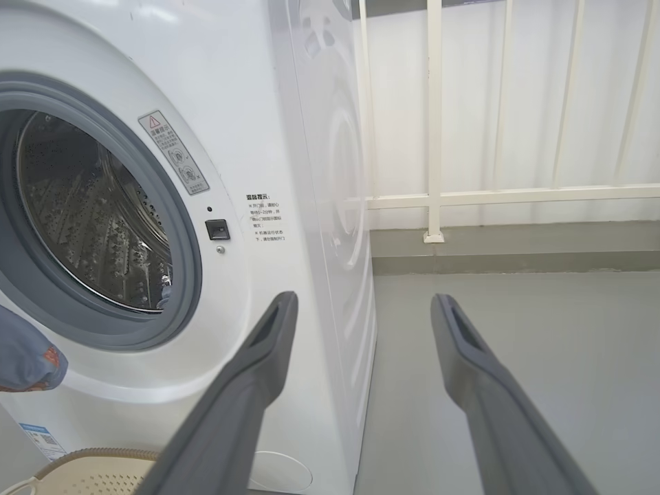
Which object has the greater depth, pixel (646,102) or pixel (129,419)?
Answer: Pixel (646,102).
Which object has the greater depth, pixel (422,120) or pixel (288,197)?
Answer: Pixel (422,120).
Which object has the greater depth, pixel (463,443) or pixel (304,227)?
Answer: Pixel (463,443).
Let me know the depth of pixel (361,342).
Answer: Around 23.6 inches.
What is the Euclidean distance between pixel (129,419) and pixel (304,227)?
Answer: Around 16.5 inches.
